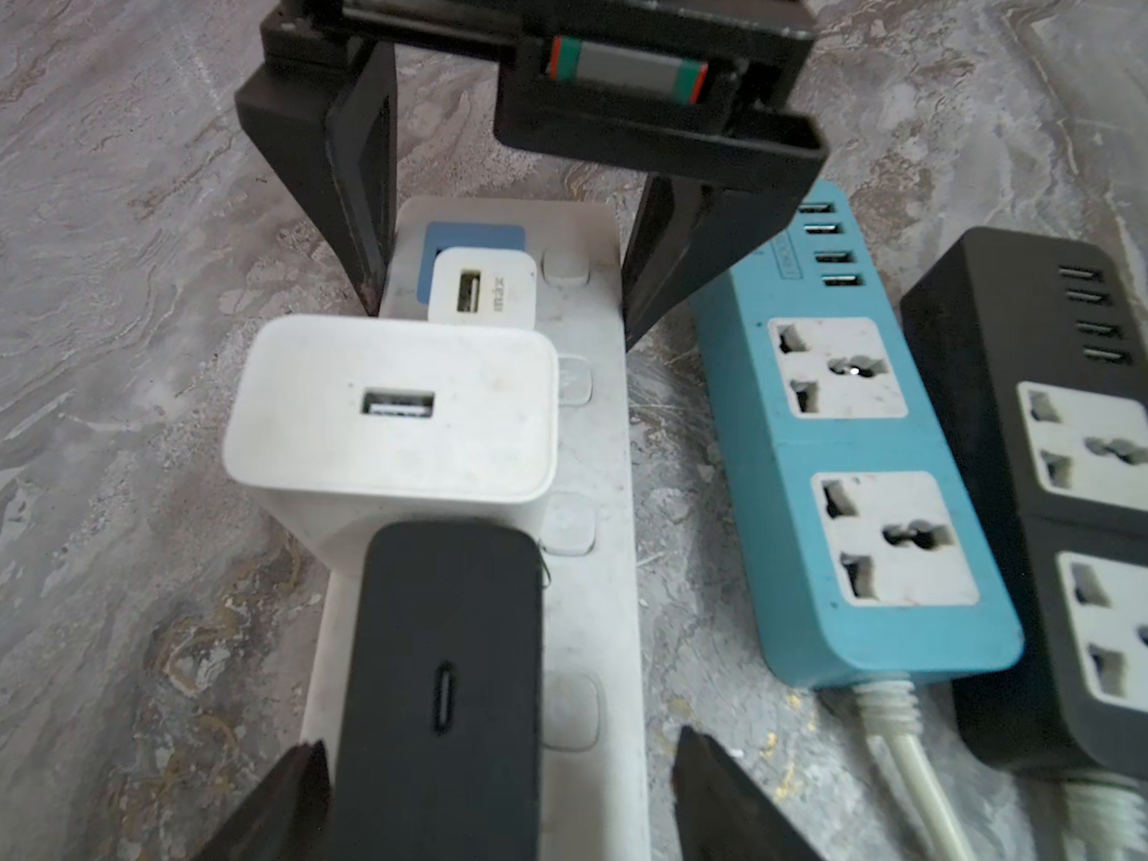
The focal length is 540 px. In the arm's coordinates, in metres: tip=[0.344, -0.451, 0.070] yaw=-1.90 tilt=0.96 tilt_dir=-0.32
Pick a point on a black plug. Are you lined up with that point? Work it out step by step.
Black plug: pixel (443, 711)
Going straight down, the gripper lands at: (500, 759)
Error right in the image ≈ -0.007 m
Error up in the image ≈ 0.005 m
Image right, in the arm's axes = (cos(yaw), sin(yaw)) = (cos(-1.90), sin(-1.90)) = (-0.323, -0.946)
Image up, in the arm's axes = (-sin(yaw), cos(yaw)) = (0.946, -0.323)
Move = error right × image right + error up × image up = -0.007 × (-0.323, -0.946) + 0.005 × (0.946, -0.323) = (0.007, 0.005) m
Goal = tip + move = (0.344, -0.451) + (0.007, 0.005) = (0.351, -0.446) m
Distance to move = √(0.007² + 0.005²) = 0.009 m
Lined up (within 0.02 m)? 0.009 < 0.02, so yes
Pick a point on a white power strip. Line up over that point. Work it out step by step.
White power strip: pixel (588, 629)
Going straight down, the gripper lands at: (500, 759)
Error right in the image ≈ 0.020 m
Error up in the image ≈ 0.025 m
Image right, in the arm's axes = (cos(yaw), sin(yaw)) = (cos(-1.90), sin(-1.90)) = (-0.323, -0.946)
Image up, in the arm's axes = (-sin(yaw), cos(yaw)) = (0.946, -0.323)
Move = error right × image right + error up × image up = 0.020 × (-0.323, -0.946) + 0.025 × (0.946, -0.323) = (0.017, -0.027) m
Goal = tip + move = (0.344, -0.451) + (0.017, -0.027) = (0.361, -0.478) m
Distance to move = √(0.017² + (-0.027)²) = 0.032 m
Already lined up (within 0.02 m)? 0.032 ≥ 0.02, so no
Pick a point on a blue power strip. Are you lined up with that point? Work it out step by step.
Blue power strip: pixel (852, 463)
Going straight down, the gripper lands at: (500, 759)
Error right in the image ≈ 0.096 m
Error up in the image ≈ 0.066 m
Image right, in the arm's axes = (cos(yaw), sin(yaw)) = (cos(-1.90), sin(-1.90)) = (-0.323, -0.946)
Image up, in the arm's axes = (-sin(yaw), cos(yaw)) = (0.946, -0.323)
Move = error right × image right + error up × image up = 0.096 × (-0.323, -0.946) + 0.066 × (0.946, -0.323) = (0.031, -0.112) m
Goal = tip + move = (0.344, -0.451) + (0.031, -0.112) = (0.375, -0.563) m
Distance to move = √(0.031² + (-0.112)²) = 0.116 m
Lined up (within 0.02 m)? 0.116 ≥ 0.02, so no
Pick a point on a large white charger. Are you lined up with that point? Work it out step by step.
Large white charger: pixel (395, 412)
Going straight down, the gripper lands at: (500, 759)
Error right in the image ≈ -0.016 m
Error up in the image ≈ 0.046 m
Image right, in the arm's axes = (cos(yaw), sin(yaw)) = (cos(-1.90), sin(-1.90)) = (-0.323, -0.946)
Image up, in the arm's axes = (-sin(yaw), cos(yaw)) = (0.946, -0.323)
Move = error right × image right + error up × image up = -0.016 × (-0.323, -0.946) + 0.046 × (0.946, -0.323) = (0.049, 0.000) m
Goal = tip + move = (0.344, -0.451) + (0.049, 0.000) = (0.393, -0.451) m
Distance to move = √(0.049² + 0.000²) = 0.049 m
Lined up (within 0.02 m)? 0.049 ≥ 0.02, so no
